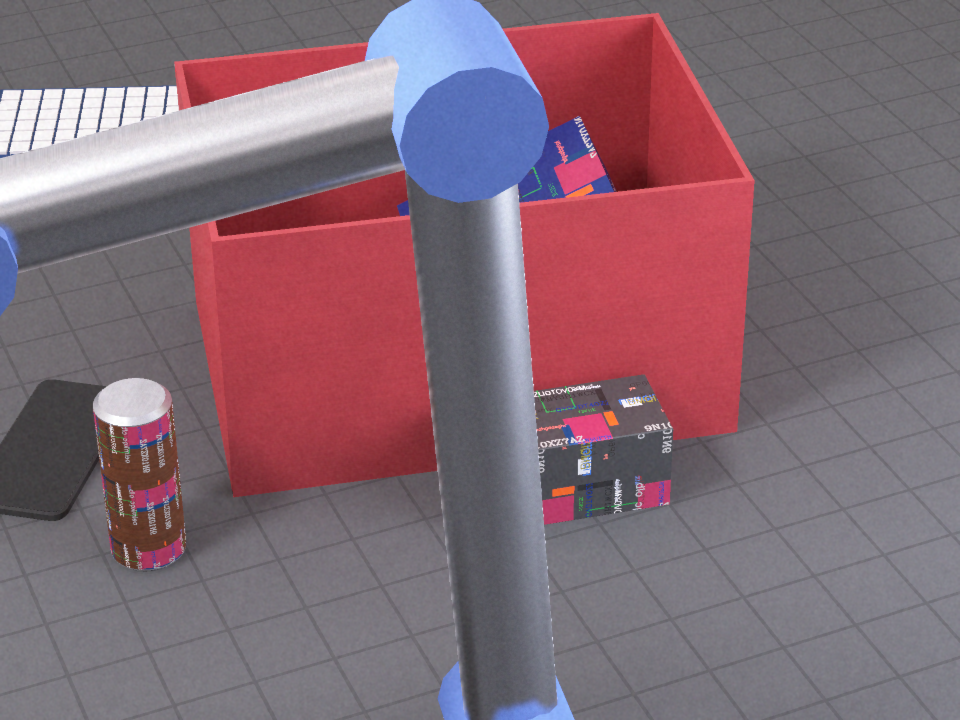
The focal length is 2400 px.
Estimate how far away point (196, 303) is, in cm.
194.7
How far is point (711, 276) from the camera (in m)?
1.71
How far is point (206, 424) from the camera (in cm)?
181.4
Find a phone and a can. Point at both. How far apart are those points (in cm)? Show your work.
Phone: at (49, 451), depth ≈ 177.4 cm
Can: at (140, 473), depth ≈ 162.0 cm
Difference across the image ≈ 9.0 cm
Depth difference = 177.4 - 162.0 = 15.4 cm
Total distance = √(difference across the image² + depth difference²) = √(9.0² + 15.4²) = 17.8 cm
